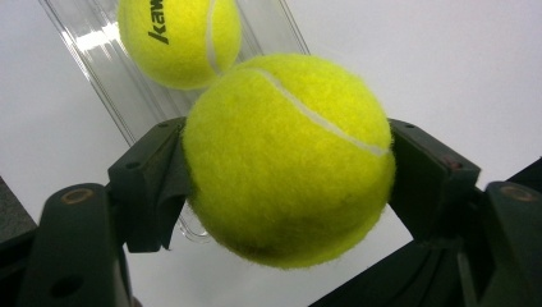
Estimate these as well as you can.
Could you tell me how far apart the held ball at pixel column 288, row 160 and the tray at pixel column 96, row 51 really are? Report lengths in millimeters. Looks like 183 millimeters.
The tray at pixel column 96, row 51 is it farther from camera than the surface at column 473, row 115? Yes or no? no
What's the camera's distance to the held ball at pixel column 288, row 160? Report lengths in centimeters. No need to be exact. Close to 7 centimeters.
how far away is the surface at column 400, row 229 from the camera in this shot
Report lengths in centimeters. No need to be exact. I'd say 25 centimeters.
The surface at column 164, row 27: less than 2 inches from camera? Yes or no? no
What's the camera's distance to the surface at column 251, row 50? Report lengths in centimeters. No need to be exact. Its depth is about 20 centimeters.
